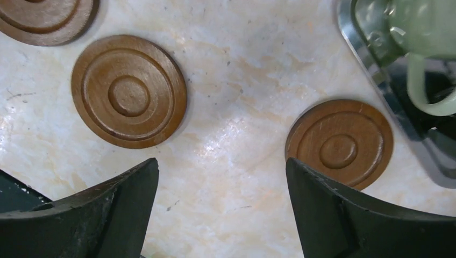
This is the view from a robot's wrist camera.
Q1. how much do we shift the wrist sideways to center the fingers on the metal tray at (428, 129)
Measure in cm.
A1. Best guess: 21 cm to the right.

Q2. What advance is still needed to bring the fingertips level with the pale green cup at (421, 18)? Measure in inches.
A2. I'd say 5 in.

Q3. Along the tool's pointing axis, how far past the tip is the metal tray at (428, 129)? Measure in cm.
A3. The metal tray at (428, 129): 7 cm.

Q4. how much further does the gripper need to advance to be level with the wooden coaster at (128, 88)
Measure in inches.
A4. Roughly 4 in ahead of the tips.

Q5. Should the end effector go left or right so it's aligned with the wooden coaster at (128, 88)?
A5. Confirmed: left.

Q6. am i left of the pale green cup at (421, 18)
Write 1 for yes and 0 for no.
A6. 1

